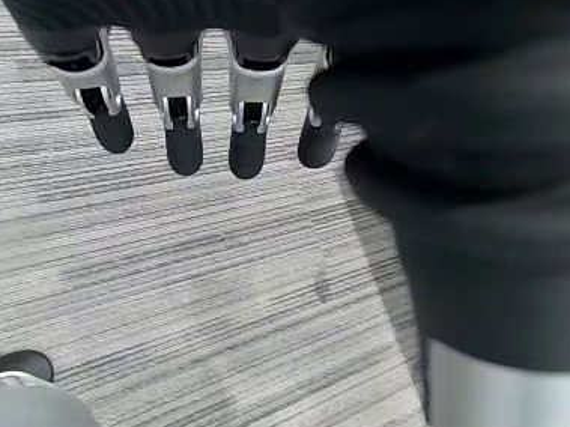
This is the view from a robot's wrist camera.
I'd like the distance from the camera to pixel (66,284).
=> 52 centimetres
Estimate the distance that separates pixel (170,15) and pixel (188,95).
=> 8 centimetres
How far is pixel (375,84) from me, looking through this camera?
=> 7 centimetres
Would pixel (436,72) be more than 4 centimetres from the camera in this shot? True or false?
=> true
